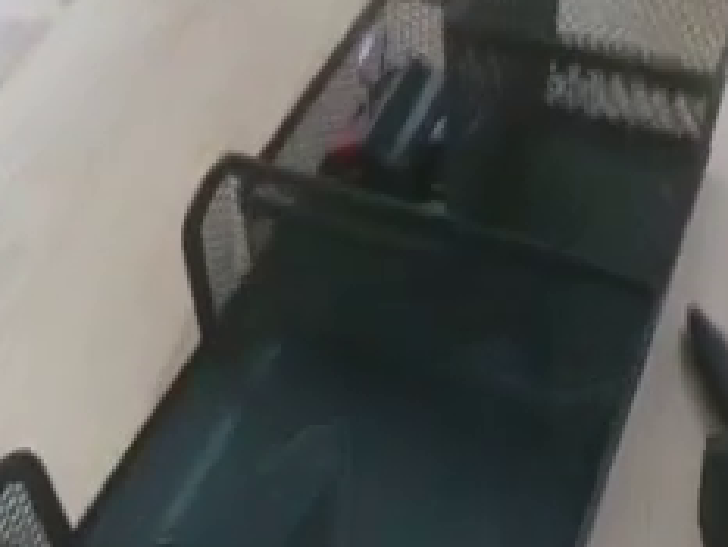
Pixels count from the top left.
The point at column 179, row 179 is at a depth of 30.3 centimeters.
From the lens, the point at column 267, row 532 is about 8.0 centimeters away.
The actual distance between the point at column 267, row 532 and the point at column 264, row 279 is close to 17.3 centimeters.
